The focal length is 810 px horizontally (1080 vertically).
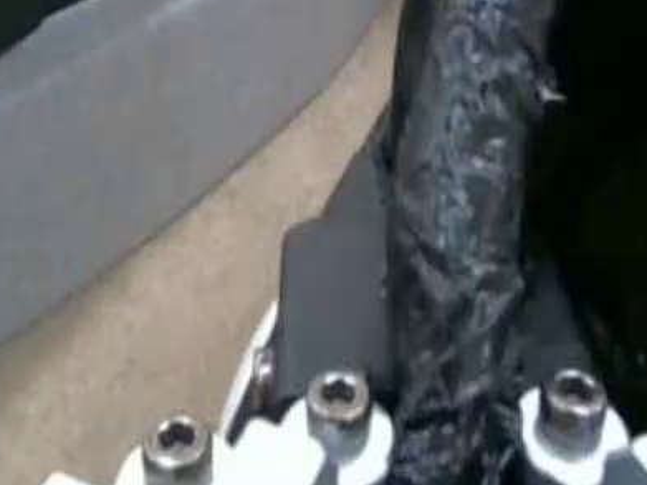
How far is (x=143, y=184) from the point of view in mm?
695

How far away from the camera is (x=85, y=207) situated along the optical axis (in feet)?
2.136

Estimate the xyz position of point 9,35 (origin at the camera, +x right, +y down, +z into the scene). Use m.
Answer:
(-0.211, -0.105, 0.542)

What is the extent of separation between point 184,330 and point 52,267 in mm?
113

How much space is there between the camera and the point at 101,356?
25.71 inches

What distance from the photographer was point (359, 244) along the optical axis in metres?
0.116

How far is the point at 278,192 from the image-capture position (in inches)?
31.17

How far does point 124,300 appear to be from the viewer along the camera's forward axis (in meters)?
0.690

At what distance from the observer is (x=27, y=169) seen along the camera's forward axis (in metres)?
0.584

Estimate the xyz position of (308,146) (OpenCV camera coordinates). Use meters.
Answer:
(-0.015, -0.075, 0.838)

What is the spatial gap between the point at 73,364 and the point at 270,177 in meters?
0.246

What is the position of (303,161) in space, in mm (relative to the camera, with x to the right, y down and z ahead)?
(-20, -62, 823)

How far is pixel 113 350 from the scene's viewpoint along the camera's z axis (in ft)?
2.161

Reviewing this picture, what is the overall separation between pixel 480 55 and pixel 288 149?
2.385 ft

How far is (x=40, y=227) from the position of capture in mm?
620
